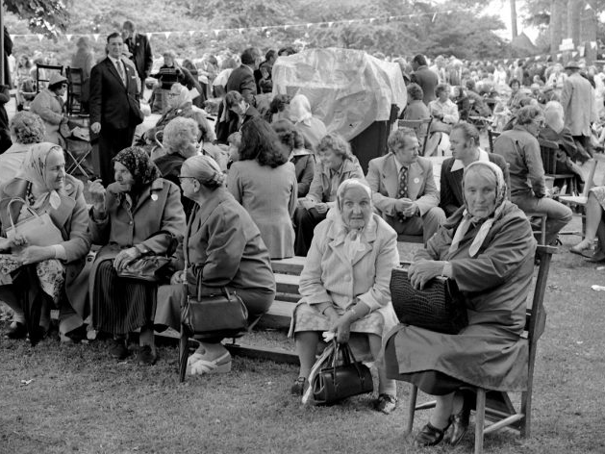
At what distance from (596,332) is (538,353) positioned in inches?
29.5

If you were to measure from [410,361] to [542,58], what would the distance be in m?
35.9

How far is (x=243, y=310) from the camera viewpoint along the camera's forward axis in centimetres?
529

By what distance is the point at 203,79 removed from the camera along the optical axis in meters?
20.0

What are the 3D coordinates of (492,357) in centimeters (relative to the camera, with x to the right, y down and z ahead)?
(83, 57, 405)

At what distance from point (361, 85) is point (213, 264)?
6141 millimetres

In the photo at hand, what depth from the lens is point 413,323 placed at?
4235 mm

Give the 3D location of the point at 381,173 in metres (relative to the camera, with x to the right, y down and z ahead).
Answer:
(0.60, -0.41, 7.13)

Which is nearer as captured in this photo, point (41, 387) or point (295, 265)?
point (41, 387)

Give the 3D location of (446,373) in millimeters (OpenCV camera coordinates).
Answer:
(623, 634, 4026)

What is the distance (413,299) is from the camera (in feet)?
13.7

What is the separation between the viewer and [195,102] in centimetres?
1576

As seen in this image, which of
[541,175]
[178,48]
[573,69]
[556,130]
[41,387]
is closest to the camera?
[41,387]

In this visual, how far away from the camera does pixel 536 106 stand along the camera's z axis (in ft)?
27.8

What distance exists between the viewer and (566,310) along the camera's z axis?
7.09 metres

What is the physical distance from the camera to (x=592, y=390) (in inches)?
204

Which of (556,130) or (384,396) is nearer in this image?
(384,396)

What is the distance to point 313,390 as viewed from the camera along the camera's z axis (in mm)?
4790

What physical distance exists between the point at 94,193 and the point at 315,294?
1.88 metres

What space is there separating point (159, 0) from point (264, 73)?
24984 millimetres

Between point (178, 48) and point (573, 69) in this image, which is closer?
point (573, 69)

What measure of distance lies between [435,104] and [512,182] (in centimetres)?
608

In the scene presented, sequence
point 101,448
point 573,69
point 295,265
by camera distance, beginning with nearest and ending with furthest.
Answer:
1. point 101,448
2. point 295,265
3. point 573,69
